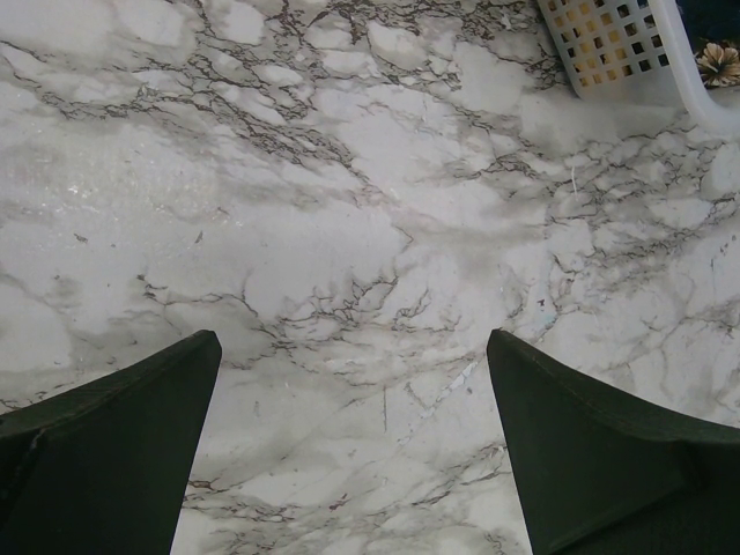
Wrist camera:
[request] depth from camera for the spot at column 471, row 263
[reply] 31.0 centimeters
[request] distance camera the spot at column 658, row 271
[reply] 37.9 centimeters
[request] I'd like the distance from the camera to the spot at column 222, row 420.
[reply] 26.1 centimeters
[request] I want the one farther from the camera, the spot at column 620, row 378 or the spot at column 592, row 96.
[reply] the spot at column 620, row 378
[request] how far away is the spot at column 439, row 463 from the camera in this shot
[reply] 32.0 centimeters
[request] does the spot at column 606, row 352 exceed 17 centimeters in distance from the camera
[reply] yes
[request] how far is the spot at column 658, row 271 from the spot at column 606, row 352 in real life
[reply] 8.4 centimeters
